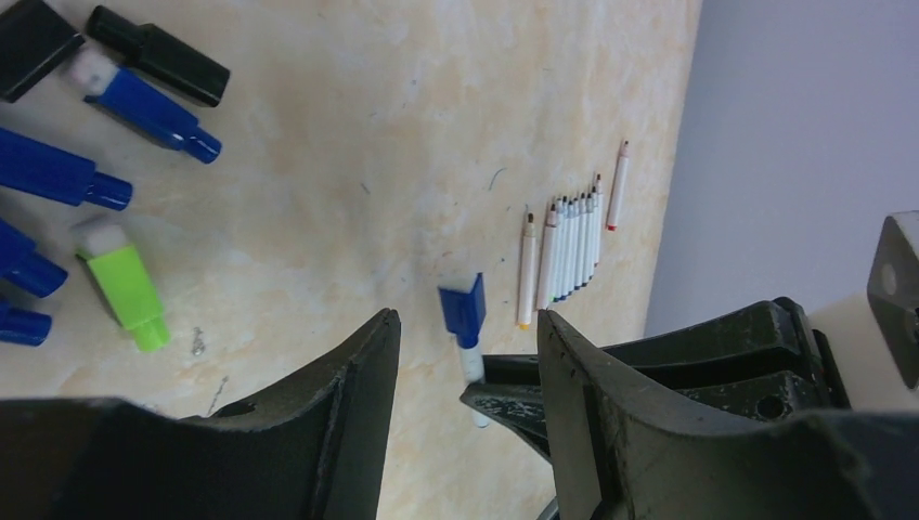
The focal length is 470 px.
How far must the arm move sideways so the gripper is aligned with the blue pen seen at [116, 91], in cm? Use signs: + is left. 9.1
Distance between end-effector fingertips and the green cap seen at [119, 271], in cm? 10.1
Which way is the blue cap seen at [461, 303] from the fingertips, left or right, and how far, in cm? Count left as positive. 0.2
